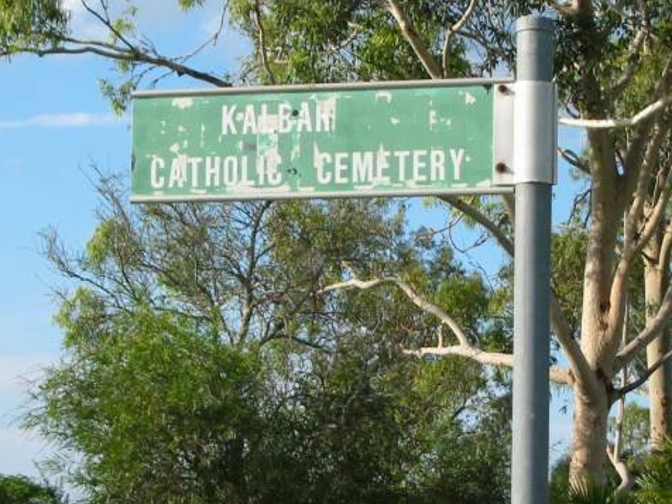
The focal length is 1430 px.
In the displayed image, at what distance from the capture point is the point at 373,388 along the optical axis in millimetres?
15667

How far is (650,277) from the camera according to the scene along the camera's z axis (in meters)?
21.9

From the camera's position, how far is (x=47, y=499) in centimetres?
1794

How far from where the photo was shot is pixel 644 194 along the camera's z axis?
17.4 meters

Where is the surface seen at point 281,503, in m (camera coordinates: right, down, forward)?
(-0.55, 2.56, 14.62)

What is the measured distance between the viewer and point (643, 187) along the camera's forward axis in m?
17.4

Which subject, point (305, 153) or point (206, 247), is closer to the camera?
point (305, 153)

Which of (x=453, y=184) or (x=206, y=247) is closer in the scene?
(x=453, y=184)

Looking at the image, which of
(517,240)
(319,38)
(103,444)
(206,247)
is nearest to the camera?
(517,240)

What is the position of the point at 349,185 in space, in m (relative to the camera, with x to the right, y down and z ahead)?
(0.04, -0.18, 3.88)

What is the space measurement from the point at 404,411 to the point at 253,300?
14.4ft

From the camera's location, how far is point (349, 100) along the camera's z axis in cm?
394

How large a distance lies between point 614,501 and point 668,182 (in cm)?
799

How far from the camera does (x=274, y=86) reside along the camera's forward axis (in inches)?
157

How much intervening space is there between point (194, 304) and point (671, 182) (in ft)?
20.7

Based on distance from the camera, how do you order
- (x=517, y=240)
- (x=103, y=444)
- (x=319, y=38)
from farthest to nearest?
(x=319, y=38) → (x=103, y=444) → (x=517, y=240)

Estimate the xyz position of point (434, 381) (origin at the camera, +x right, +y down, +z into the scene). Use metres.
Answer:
(1.47, 1.94, 21.43)

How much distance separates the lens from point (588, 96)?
52.8 ft

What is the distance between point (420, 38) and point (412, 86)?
11.8 metres

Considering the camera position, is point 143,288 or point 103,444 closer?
point 103,444

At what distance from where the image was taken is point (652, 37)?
16.4m

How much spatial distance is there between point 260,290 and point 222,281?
56 centimetres

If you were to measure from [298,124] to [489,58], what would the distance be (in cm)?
1238
